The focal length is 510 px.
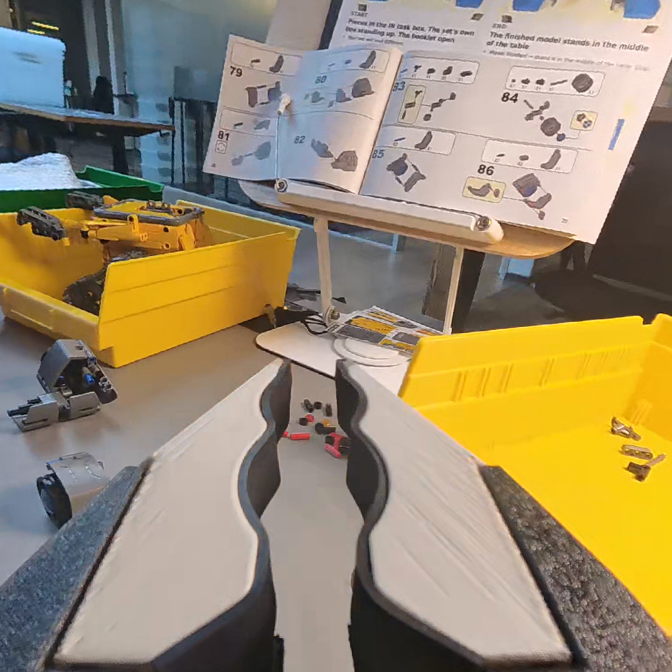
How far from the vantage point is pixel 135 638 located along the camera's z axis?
59mm

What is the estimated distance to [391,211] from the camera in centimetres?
45.9

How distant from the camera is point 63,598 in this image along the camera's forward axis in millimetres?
64

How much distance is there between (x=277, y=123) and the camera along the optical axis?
0.53m

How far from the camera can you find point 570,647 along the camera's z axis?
6.0 centimetres

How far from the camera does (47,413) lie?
0.36 meters

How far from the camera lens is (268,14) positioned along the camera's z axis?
16.446 ft

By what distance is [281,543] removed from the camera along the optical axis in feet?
0.95

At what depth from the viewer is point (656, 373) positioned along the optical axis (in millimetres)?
473
